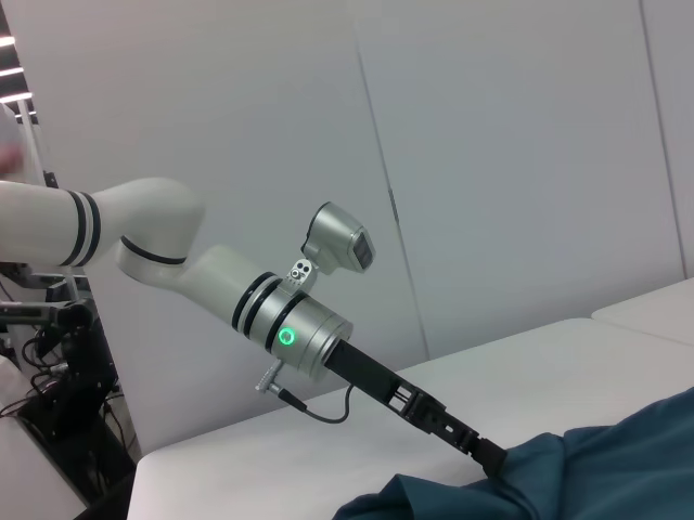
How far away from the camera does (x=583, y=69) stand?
3.223ft

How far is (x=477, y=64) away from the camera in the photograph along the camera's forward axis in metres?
0.96

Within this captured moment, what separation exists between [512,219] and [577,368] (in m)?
0.33

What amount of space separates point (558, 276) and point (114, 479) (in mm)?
1305

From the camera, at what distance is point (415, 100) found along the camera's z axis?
0.95m

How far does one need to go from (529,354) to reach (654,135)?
441mm

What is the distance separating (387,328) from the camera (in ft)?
3.23

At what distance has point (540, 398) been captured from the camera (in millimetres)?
676

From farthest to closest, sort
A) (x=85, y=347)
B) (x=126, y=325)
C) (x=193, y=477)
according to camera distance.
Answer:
1. (x=85, y=347)
2. (x=126, y=325)
3. (x=193, y=477)

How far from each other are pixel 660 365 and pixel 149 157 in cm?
67.7

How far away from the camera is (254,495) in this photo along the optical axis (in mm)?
684

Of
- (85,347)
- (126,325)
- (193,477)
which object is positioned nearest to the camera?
(193,477)

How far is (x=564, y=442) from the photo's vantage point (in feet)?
1.77

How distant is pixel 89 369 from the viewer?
1.69m

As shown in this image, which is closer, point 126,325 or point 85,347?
point 126,325

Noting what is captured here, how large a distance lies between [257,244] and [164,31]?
0.31 m

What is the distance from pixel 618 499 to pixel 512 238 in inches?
22.99

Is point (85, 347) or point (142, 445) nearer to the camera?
point (142, 445)

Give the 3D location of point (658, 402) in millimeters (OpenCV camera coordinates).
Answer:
(263, 120, 570)

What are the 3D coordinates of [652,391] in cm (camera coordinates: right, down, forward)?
(28.9, 12.4, 64.0)

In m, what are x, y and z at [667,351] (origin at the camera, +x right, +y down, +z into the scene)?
(0.343, 0.096, 0.723)

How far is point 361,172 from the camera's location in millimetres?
951

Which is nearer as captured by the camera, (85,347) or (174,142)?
(174,142)
